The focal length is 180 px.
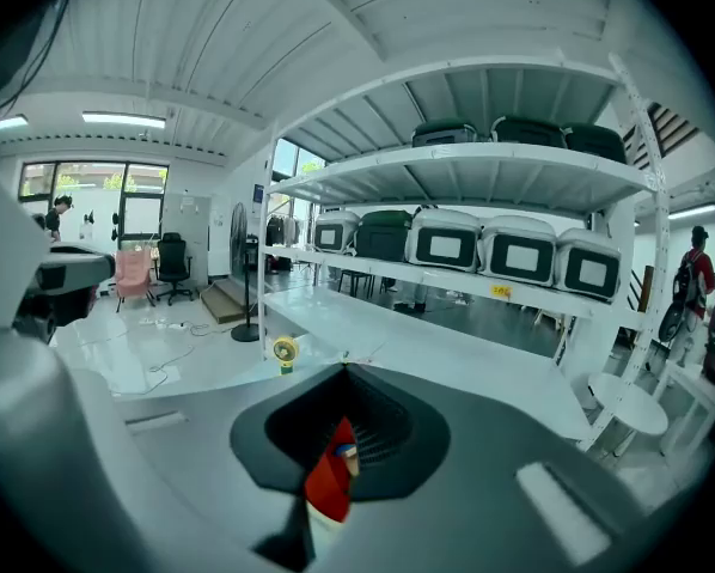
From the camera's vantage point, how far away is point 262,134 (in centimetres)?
196.5

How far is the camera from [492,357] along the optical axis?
0.782 meters

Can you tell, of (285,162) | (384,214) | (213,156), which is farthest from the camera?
(285,162)

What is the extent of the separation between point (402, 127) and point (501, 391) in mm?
1449

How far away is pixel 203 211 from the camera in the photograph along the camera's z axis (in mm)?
2661

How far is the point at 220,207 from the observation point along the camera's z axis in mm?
2958

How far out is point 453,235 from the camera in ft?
2.193

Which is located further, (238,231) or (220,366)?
(238,231)

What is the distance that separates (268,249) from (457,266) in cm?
112.1

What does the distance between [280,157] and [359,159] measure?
5.120 meters

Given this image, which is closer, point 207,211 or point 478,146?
point 478,146

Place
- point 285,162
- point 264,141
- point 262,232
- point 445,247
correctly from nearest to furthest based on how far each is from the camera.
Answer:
1. point 445,247
2. point 262,232
3. point 264,141
4. point 285,162

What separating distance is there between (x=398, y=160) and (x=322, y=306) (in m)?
0.987

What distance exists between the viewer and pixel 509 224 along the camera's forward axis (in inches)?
20.64

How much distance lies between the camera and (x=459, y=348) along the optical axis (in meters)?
0.856

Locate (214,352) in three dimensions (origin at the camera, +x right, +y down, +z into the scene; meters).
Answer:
(-1.394, 0.670, 1.429)

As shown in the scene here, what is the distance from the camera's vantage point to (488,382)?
23.60 inches

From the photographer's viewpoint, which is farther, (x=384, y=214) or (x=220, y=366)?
(x=220, y=366)

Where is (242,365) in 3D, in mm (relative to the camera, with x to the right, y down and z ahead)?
(-1035, 731, 1389)

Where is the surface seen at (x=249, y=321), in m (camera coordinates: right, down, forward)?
(-1.247, 0.416, 1.870)

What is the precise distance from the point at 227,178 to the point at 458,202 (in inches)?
176.36

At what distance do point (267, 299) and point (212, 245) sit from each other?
2992 millimetres

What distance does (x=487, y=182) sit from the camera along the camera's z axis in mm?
629
